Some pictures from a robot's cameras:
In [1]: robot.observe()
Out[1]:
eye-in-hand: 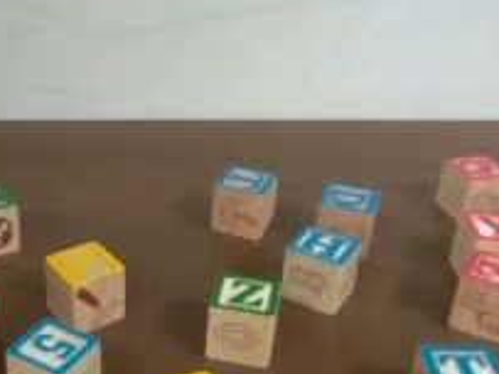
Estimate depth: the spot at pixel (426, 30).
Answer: It's roughly 24.4 inches from the lens.
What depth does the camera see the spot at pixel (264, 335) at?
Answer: Roughly 14.4 inches from the viewpoint.
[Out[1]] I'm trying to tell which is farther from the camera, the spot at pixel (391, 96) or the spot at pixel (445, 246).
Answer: I'd go with the spot at pixel (391, 96).
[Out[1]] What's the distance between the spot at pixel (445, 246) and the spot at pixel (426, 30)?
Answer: ~7.8 inches
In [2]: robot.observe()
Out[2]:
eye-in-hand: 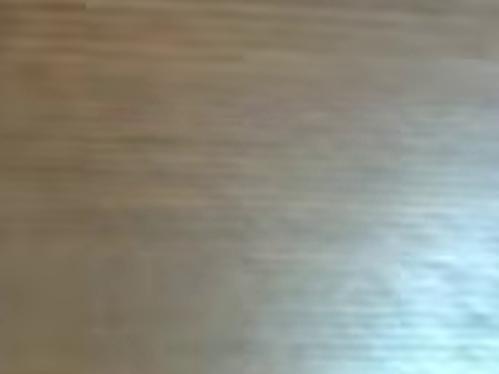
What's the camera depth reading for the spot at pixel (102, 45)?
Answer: Depth: 5.3 inches.
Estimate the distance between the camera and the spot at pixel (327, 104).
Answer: 5.8 inches.
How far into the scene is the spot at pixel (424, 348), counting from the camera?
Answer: The camera is 6.8 inches from the spot at pixel (424, 348).
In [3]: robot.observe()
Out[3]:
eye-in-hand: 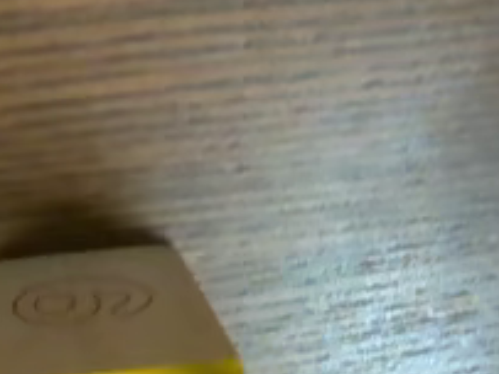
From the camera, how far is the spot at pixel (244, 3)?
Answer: Approximately 4.2 inches.
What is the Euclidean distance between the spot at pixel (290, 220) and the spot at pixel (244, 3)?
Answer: The distance is about 1.3 inches.
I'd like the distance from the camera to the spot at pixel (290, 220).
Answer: 4.8 inches.
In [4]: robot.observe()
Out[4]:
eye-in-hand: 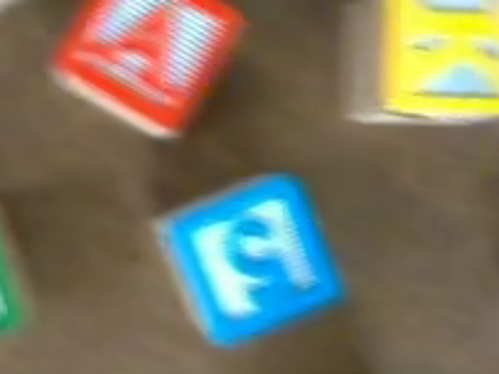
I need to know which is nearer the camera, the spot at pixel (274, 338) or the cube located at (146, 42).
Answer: Looks like the cube located at (146, 42).
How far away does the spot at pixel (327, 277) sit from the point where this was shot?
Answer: That's 7.2 inches.
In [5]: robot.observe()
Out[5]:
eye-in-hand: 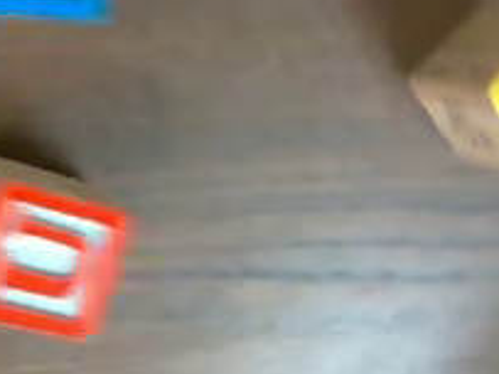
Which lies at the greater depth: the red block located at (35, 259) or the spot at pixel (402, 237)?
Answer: I'd go with the spot at pixel (402, 237).
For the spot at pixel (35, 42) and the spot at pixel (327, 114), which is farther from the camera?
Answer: The farther one is the spot at pixel (327, 114).
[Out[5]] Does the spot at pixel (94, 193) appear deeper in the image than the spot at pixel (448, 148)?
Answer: No.
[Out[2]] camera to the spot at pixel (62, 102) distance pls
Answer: Somewhere near 5.3 inches.
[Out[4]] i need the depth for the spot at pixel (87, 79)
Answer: I'd estimate 6.9 inches.
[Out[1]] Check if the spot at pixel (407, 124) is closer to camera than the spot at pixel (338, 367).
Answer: No.
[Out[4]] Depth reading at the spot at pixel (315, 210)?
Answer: The depth is 8.4 inches.
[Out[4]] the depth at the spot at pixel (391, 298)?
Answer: Roughly 8.6 inches from the viewpoint.
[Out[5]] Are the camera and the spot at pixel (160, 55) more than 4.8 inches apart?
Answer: Yes.
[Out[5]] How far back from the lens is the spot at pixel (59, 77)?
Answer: It's about 7.3 inches away.
